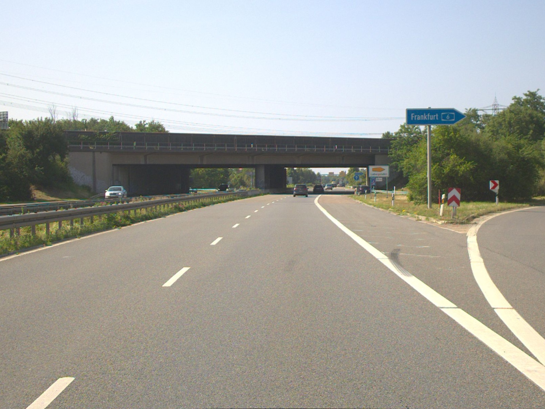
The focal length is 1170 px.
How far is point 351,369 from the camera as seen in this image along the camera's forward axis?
9.57 meters

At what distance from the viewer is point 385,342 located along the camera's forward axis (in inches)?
441

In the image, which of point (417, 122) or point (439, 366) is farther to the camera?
point (417, 122)

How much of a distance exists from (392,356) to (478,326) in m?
2.50

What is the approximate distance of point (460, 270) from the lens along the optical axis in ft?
66.4

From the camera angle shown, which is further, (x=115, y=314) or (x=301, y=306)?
(x=301, y=306)

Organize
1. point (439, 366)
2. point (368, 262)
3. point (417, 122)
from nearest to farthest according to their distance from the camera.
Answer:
point (439, 366), point (368, 262), point (417, 122)

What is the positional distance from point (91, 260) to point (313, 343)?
1193 centimetres

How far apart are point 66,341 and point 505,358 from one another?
4124 millimetres

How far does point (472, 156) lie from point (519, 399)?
220 feet

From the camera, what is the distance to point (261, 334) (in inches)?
464

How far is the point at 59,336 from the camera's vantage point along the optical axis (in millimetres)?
11403

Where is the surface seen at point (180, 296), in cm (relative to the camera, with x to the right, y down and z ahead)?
(-123, 122, 1558)

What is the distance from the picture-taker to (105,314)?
44.2ft

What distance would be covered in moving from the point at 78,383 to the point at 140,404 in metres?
0.90

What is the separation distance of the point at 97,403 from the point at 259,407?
3.77 ft

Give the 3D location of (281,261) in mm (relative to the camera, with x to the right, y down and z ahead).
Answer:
(180, 1094, 22552)

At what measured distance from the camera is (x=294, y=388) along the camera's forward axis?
884cm

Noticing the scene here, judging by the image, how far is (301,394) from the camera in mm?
8451

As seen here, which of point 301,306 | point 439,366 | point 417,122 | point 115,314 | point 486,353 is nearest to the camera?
point 439,366

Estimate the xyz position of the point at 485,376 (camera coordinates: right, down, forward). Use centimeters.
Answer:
(171, 137, 932)

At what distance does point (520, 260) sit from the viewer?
23.3m
